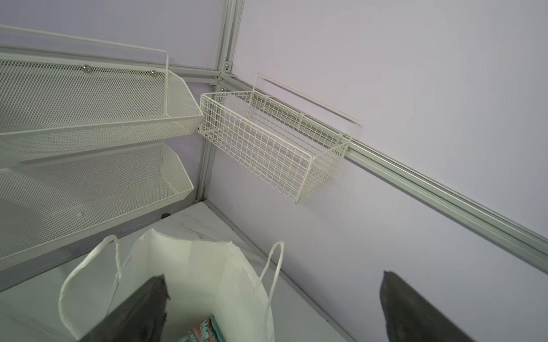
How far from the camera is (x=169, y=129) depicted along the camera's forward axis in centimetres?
40.9

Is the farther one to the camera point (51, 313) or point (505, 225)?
point (51, 313)

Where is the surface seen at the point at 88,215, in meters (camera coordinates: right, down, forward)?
(-0.374, 0.083, 0.450)

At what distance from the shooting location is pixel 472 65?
0.322 m

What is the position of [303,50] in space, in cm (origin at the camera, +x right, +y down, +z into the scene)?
(6.2, -24.4, 46.8)

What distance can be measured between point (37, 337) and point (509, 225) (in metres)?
0.768

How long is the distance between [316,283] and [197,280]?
1.140 ft

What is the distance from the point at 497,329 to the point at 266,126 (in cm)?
55.4

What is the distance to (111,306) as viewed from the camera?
230 millimetres

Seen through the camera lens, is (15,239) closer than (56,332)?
Yes

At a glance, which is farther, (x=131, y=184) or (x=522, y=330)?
(x=131, y=184)

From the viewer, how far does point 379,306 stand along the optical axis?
50.8 centimetres

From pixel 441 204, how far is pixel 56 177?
681 mm

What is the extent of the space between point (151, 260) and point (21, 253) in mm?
180

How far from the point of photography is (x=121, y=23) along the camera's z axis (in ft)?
1.291

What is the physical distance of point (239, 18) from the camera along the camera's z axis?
54.6 centimetres

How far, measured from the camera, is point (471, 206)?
0.351 metres

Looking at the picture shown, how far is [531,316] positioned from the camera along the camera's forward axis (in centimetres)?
36.0

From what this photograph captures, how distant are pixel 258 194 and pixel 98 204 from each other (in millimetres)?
374

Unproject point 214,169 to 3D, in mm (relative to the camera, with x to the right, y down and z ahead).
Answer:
(-199, -6, 750)

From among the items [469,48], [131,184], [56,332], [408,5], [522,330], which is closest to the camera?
[469,48]

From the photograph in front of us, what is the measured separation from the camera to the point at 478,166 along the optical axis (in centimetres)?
34.9

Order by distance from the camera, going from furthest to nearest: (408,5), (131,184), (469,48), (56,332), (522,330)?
1. (131,184)
2. (56,332)
3. (522,330)
4. (408,5)
5. (469,48)
